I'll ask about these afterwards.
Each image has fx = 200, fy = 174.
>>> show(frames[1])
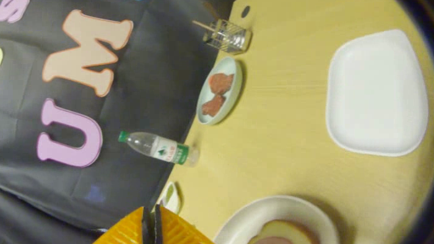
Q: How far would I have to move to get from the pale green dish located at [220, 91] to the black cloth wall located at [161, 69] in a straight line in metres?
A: 0.328 metres
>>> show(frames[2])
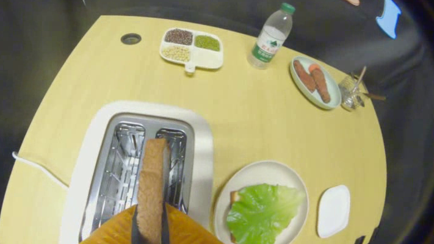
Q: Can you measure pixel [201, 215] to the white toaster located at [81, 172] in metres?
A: 0.112 metres
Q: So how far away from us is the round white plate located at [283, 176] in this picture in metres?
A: 0.369 metres
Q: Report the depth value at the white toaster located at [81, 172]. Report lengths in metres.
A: 0.138 metres
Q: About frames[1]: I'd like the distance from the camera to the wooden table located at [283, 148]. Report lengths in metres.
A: 0.290 metres
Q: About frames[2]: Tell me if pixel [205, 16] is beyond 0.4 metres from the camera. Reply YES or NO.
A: YES
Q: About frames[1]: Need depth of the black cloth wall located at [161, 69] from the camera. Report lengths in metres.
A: 0.746 metres
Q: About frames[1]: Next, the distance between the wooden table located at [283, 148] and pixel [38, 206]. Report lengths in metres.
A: 1.049 metres
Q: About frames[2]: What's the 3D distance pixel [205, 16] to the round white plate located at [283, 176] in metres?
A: 0.673 metres
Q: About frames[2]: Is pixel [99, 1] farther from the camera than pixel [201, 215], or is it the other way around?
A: pixel [99, 1]
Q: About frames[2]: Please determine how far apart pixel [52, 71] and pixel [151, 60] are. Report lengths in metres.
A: 0.416 metres
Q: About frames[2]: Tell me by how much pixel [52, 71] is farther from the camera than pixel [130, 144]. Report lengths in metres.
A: 0.316 metres
